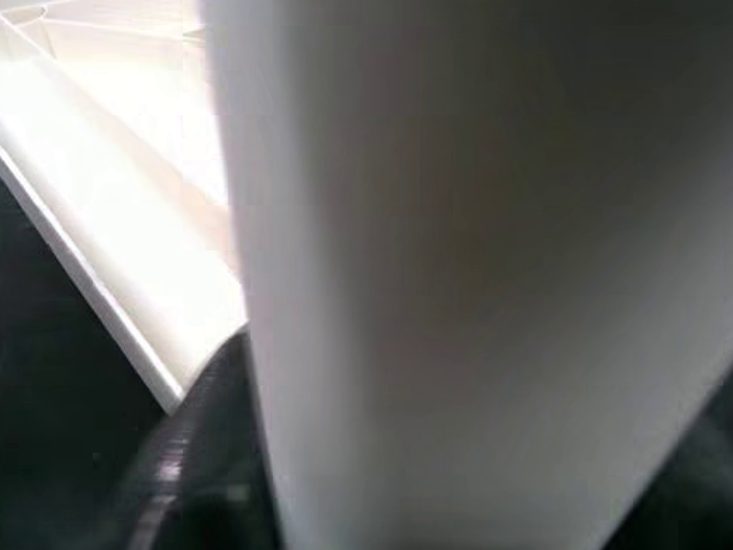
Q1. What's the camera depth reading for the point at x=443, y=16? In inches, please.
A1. 1.6

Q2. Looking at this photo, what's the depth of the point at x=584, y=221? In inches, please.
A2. 1.8

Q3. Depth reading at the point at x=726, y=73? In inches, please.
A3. 1.6

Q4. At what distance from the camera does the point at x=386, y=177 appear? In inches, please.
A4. 1.8

